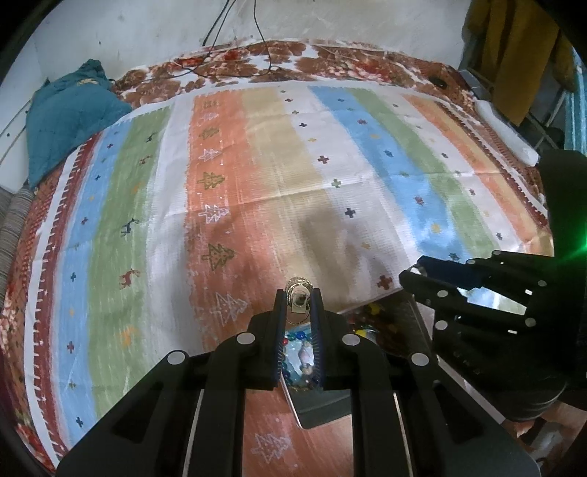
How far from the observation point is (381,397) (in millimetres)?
46

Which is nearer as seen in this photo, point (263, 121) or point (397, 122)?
point (263, 121)

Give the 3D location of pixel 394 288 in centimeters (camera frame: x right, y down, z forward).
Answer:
(12.3, 5.8, 26.1)

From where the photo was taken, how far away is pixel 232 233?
28.2 cm

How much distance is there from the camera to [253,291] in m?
0.247

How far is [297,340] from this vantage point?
21.8 cm

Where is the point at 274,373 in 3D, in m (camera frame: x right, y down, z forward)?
(-0.007, 0.041, 0.062)

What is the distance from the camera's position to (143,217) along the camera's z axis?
0.923 ft

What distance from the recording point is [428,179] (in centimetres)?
37.4

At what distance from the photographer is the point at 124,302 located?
0.718ft

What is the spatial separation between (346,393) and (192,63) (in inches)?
38.15

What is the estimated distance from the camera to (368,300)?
9.23 inches

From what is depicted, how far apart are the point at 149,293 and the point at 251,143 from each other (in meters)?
0.299

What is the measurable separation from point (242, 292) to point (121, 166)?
0.372 m

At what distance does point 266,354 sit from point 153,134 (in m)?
0.520

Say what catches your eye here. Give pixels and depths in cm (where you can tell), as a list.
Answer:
- metal tray (323, 407): 18.9 cm
- small gold ornate ring (299, 291)
- teal cushion (69, 117)

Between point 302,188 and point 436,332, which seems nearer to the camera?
point 436,332

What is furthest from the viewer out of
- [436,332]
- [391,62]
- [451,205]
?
[391,62]
